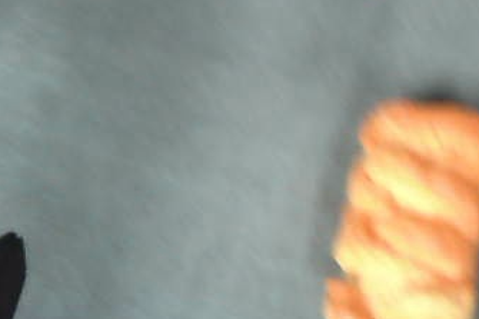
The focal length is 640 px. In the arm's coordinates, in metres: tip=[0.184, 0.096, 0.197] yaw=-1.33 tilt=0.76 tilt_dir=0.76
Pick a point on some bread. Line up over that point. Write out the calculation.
Bread: pixel (413, 235)
Spot straight below the gripper: (419, 265)
Gap right in the image ≈ -0.001 m
Gap up in the image ≈ 0.012 m
Image right, in the arm's axes = (cos(yaw), sin(yaw)) = (cos(-1.33), sin(-1.33)) = (0.238, -0.971)
Image up, in the arm's axes = (-sin(yaw), cos(yaw)) = (0.971, 0.238)
Move = gap right * image right + gap up * image up = -0.001 * (0.238, -0.971) + 0.012 * (0.971, 0.238) = (0.011, 0.004) m
Target = tip + move = (0.184, 0.096) + (0.011, 0.004) = (0.195, 0.100) m
Length of the move = sqrt(0.011^2 + 0.004^2) = 0.012 m
Lined up before moving (within 0.02 m)? 0.012 < 0.02, so yes
